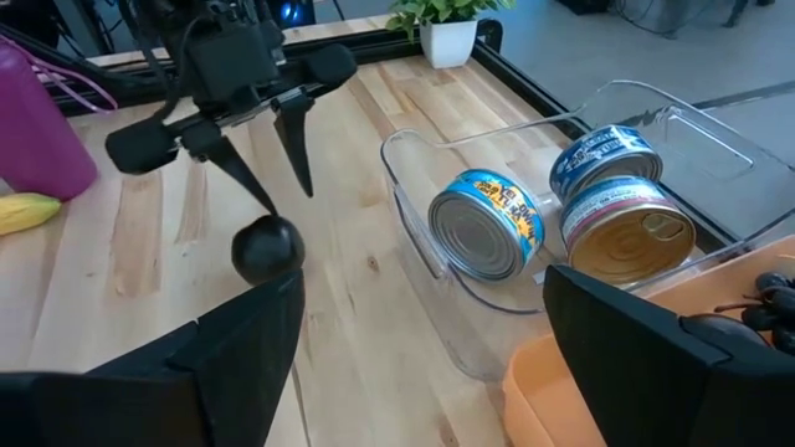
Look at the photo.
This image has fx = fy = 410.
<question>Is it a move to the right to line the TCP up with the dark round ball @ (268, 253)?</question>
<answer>no</answer>
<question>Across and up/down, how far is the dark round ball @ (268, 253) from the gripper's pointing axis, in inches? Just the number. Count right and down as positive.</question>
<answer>(-4.1, 2.9)</answer>
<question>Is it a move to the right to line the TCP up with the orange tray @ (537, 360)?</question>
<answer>yes</answer>
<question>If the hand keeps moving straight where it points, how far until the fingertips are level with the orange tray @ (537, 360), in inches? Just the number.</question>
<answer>3.8</answer>
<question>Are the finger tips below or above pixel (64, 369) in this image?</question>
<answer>above</answer>
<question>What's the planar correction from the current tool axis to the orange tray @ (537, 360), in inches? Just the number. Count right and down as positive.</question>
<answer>(2.8, 4.1)</answer>
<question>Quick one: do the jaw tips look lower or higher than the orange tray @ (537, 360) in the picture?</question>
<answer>higher</answer>
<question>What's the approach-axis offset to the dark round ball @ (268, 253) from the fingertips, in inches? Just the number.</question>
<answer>7.0</answer>
